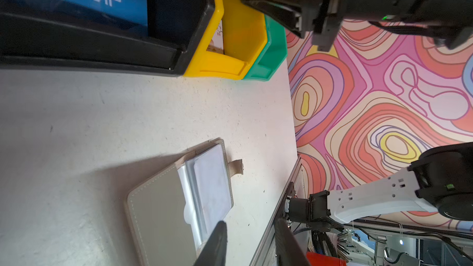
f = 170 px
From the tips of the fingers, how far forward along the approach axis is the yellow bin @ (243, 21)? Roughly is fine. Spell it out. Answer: Twenty-two centimetres.
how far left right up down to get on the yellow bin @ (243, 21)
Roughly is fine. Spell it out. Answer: Left by one centimetre; up by eleven centimetres.
